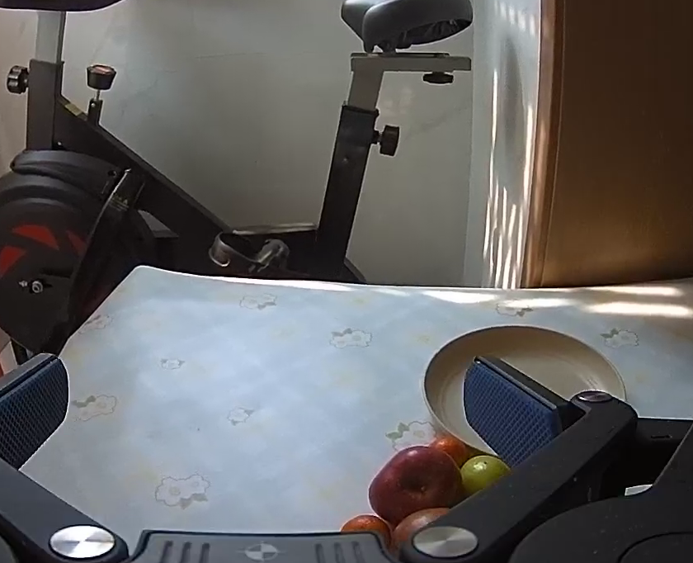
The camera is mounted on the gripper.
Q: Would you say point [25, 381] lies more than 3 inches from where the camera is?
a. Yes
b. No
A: a.
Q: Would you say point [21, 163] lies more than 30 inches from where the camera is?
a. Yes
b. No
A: a.
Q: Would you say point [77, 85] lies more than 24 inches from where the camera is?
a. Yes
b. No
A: a.
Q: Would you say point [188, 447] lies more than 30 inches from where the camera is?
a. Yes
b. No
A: b.
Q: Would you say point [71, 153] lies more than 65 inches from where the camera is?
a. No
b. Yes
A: a.
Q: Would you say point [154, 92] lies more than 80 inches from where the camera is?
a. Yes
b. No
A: b.
